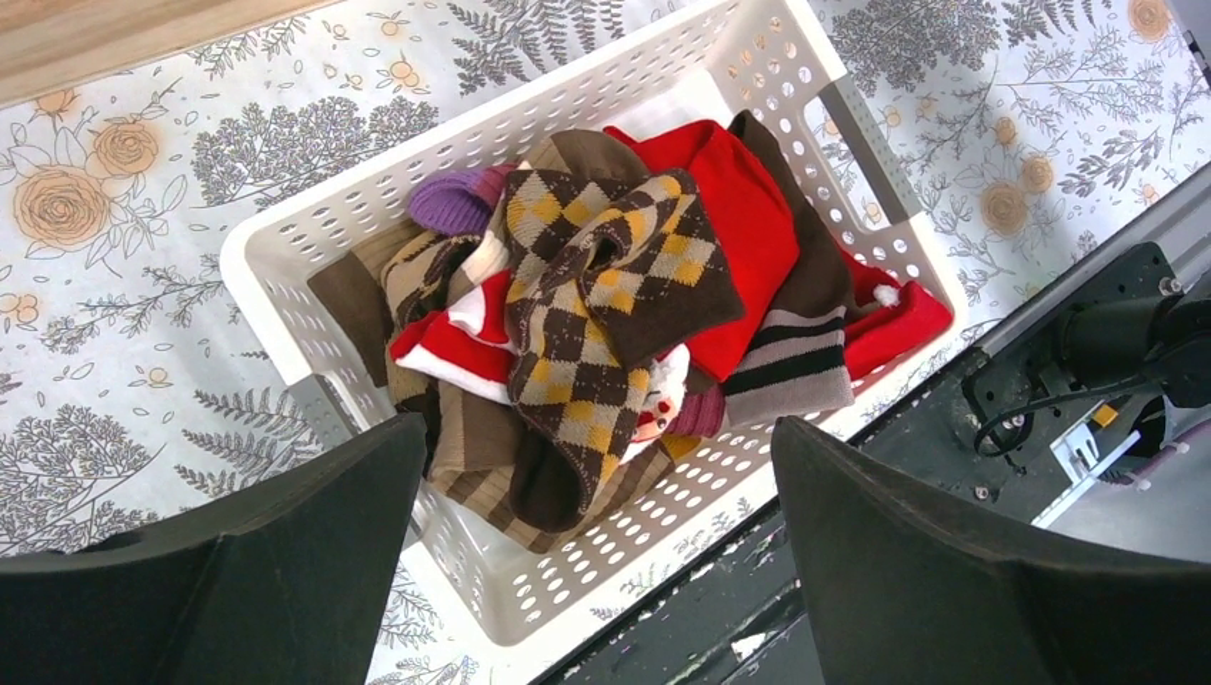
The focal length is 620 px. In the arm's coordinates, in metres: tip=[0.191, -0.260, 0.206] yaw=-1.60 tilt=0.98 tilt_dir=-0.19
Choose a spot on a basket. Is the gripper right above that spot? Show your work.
Basket: at (724, 57)
Where the gripper would land: (538, 416)
Offset right in the picture ≈ 0.113 m
Offset up in the picture ≈ 0.206 m
Picture right, in the arm's axes = (cos(yaw), sin(yaw)) = (cos(-1.60), sin(-1.60)) = (-0.029, -1.000)
Picture up, in the arm's axes = (-sin(yaw), cos(yaw)) = (1.000, -0.029)
Move = offset right × picture right + offset up × picture up = 0.113 × (-0.029, -1.000) + 0.206 × (1.000, -0.029) = (0.203, -0.119) m
New position = tip + move = (0.191, -0.260) + (0.203, -0.119) = (0.394, -0.379) m
Distance to move = √(0.203² + (-0.119)²) = 0.235 m
Lined up (within 0.02 m)? 0.235 ≥ 0.02, so no
